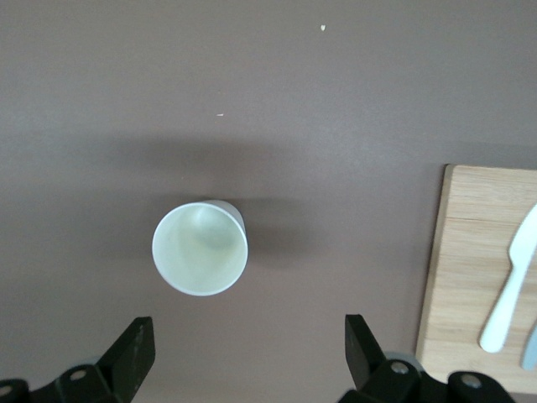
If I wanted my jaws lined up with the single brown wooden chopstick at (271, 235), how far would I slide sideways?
Not found.
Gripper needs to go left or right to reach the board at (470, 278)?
Right.
